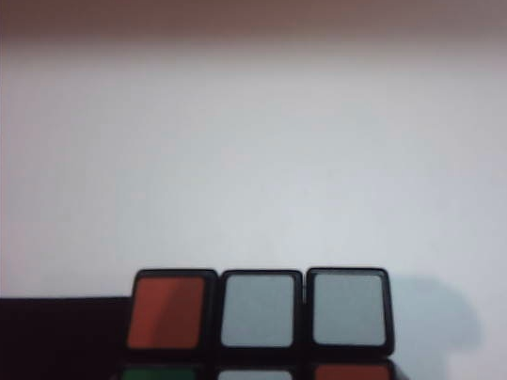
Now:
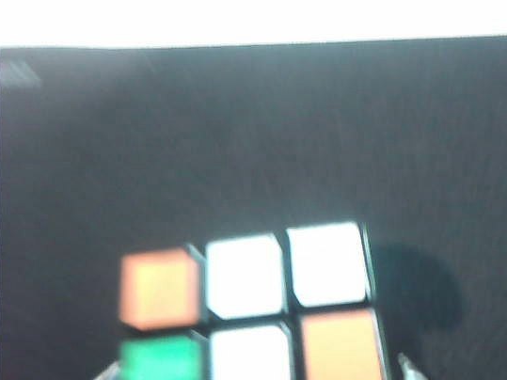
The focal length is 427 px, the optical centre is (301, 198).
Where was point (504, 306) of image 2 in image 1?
out of view
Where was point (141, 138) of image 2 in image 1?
out of view
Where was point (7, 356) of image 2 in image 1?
out of view
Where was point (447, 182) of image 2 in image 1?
out of view
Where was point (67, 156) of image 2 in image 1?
out of view
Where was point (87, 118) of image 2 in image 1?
out of view
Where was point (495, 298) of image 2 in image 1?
out of view
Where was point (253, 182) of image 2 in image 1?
out of view
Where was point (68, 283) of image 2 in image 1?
out of view
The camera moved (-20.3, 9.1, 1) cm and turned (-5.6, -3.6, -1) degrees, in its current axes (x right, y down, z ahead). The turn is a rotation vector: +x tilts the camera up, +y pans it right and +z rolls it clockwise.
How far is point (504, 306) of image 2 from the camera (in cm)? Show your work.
Match in image 1: out of view, so can't triangulate
Depth by eye ≈ 14.5 cm
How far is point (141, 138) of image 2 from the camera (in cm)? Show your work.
Match in image 1: out of view, so can't triangulate
Depth by eye ≈ 18.8 cm
